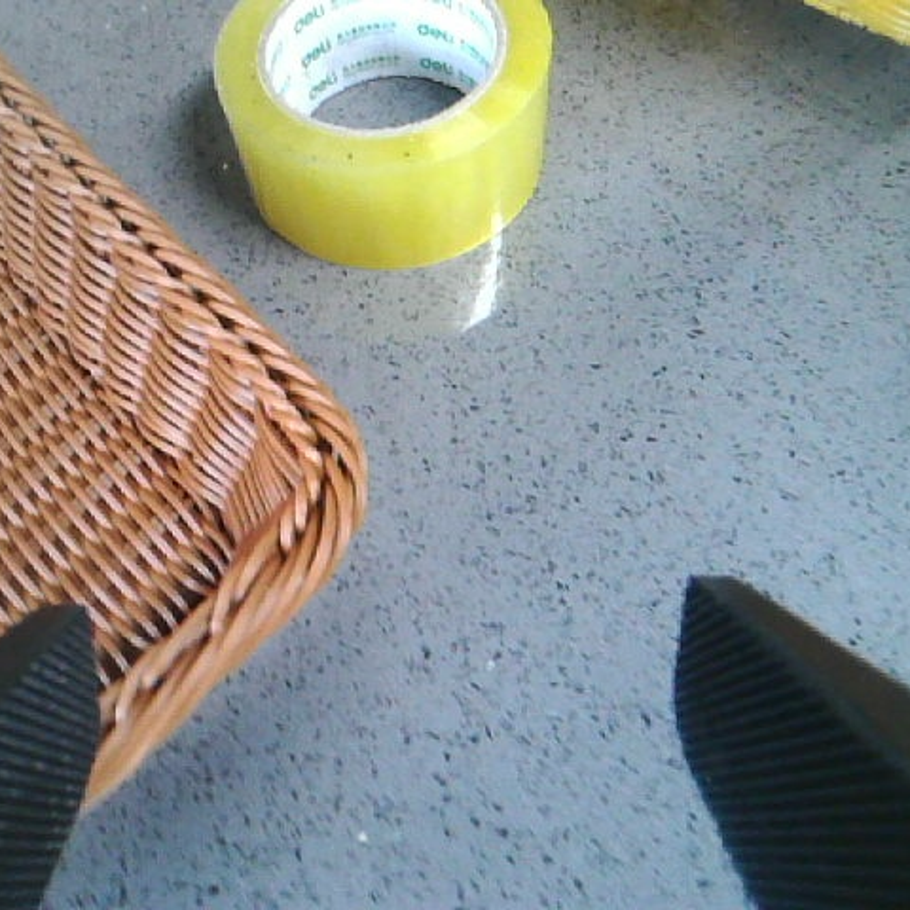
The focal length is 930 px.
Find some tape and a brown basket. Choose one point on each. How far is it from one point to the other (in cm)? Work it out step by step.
Tape: at (399, 198), depth ~ 29.5 cm
Brown basket: at (54, 412), depth ~ 29.1 cm
Difference across the image ~ 12.7 cm
Depth difference = 29.5 - 29.1 = 0.4 cm
Straight-line distance = sqrt(difference across the image**2 + depth difference**2) = sqrt(12.7**2 + 0.4**2) = 12.7 cm
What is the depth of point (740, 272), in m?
0.307
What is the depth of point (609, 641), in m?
0.254
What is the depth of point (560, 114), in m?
0.349
